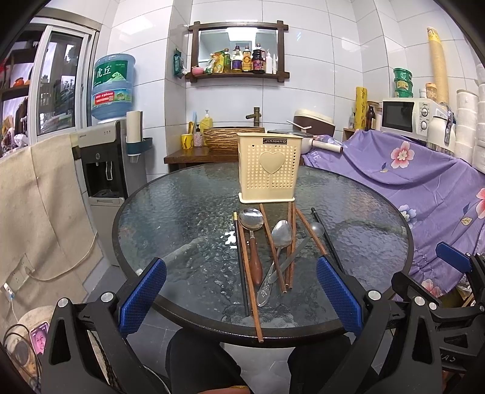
Any smaller spoon in view?
=> yes
The cream perforated utensil holder at pixel (269, 167) — how wide is it in reality? Reply in plain English.
=> 13.4 cm
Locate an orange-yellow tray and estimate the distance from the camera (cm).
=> No orange-yellow tray in view, so I can't say.
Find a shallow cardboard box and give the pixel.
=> This photo doesn't show any shallow cardboard box.
